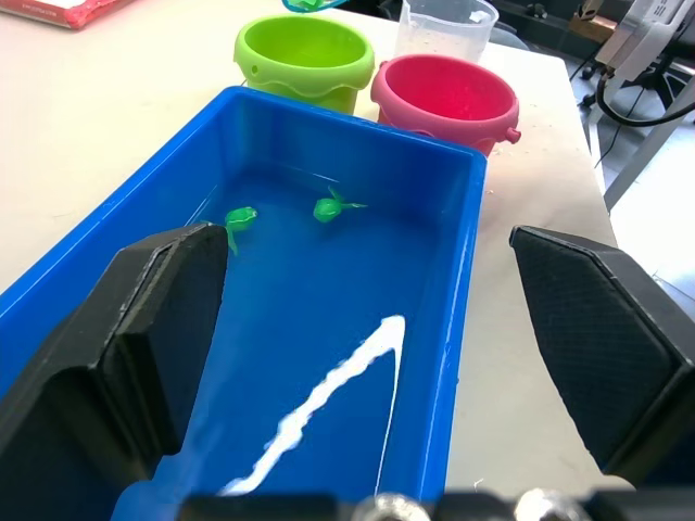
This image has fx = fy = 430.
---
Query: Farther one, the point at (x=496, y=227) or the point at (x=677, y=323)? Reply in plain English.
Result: Looks like the point at (x=496, y=227).
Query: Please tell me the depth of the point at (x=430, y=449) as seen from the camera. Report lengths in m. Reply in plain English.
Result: 0.121 meters or so.
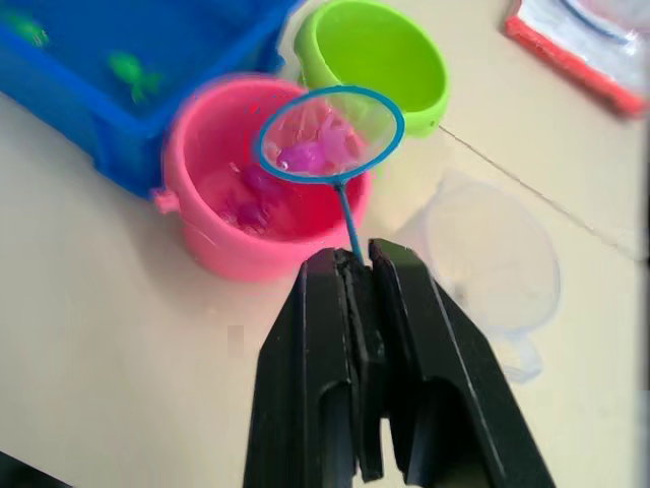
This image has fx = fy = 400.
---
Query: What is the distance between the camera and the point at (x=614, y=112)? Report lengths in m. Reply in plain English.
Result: The camera is 0.508 meters from the point at (x=614, y=112).
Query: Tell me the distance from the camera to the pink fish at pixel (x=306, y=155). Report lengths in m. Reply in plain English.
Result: The pink fish at pixel (x=306, y=155) sits about 0.191 meters away.
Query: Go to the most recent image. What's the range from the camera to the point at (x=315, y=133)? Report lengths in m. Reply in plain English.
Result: Roughly 0.195 meters from the viewpoint.
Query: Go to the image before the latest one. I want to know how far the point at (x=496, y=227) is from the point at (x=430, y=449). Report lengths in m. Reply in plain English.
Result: Around 0.260 meters, point to point.
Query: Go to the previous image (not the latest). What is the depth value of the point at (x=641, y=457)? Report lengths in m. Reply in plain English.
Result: 0.063 meters.
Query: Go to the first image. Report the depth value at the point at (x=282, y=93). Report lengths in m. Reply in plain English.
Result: Estimated at 0.313 meters.
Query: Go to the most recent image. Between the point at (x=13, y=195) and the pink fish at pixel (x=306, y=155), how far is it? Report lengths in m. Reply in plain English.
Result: approx 0.173 meters
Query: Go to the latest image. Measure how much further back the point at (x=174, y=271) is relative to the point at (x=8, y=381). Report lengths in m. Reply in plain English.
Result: Estimated 0.048 meters.
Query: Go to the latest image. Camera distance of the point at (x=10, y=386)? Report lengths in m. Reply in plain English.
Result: 0.192 meters.
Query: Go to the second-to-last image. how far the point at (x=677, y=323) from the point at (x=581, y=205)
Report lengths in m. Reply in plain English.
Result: Straight line: 0.378 meters.
